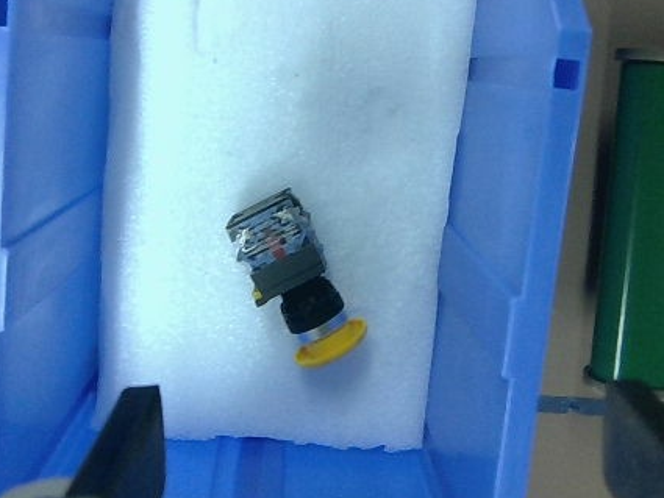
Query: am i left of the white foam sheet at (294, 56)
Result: No.
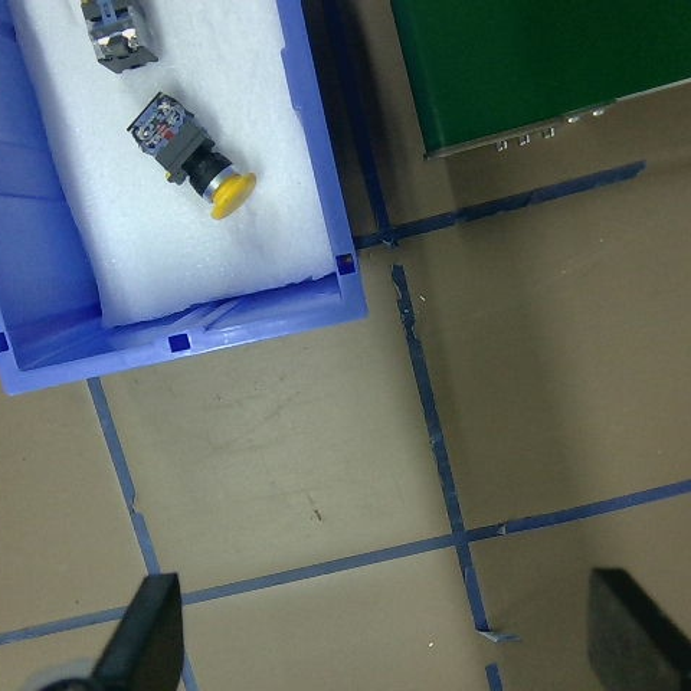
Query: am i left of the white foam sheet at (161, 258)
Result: No.
